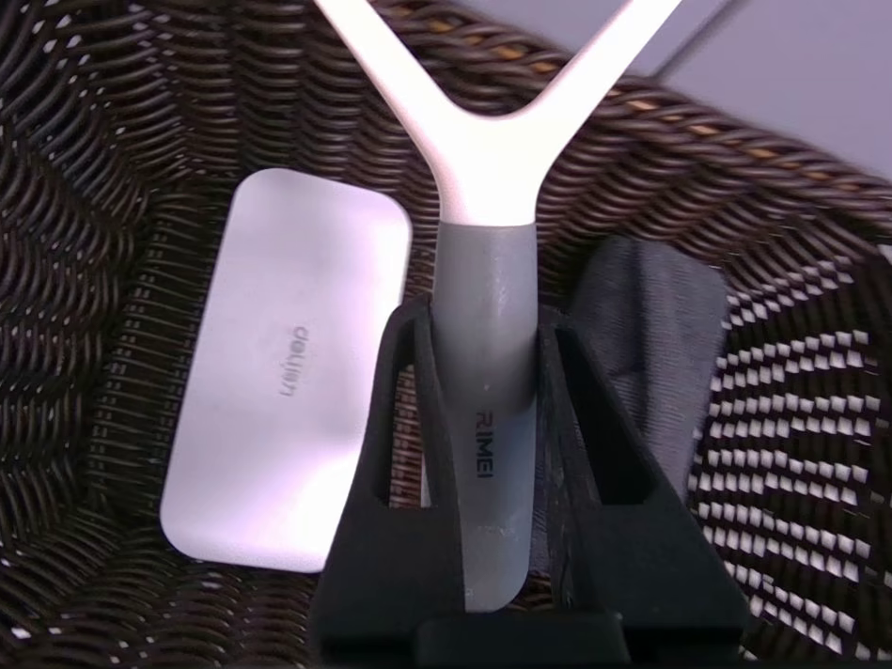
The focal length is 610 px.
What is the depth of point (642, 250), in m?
0.21
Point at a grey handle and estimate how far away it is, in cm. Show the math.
Pixel: (486, 266)
Opposite edges: (483, 409), (485, 227)
Size in the image = sqrt((485 - 483)**2 + (409 - 227)**2) = 182 px
Actual size ~ 4.1 cm
Distance from the camera = focal length * actual size / size in the image = 610 * 4.1 / 182 = 13.7 cm
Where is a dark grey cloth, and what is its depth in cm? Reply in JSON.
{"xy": [649, 302], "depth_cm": 20.1}
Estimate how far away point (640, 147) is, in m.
0.19
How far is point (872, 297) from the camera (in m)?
0.21
